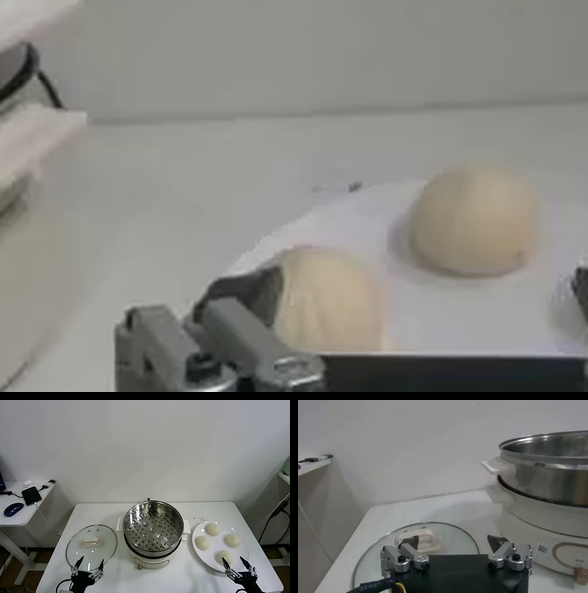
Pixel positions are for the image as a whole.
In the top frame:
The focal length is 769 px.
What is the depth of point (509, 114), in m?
0.72
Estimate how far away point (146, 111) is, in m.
0.74
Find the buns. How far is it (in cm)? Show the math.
Pixel: (473, 219)
Edge pixels: (406, 222), (537, 222)
Size in the image = 537 - 406 = 131 px
Physical size ≈ 8.1 cm
Distance from the camera = focal length · physical size / size in the image = 769 · 8.1 / 131 = 47.5 cm
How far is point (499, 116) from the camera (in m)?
0.72
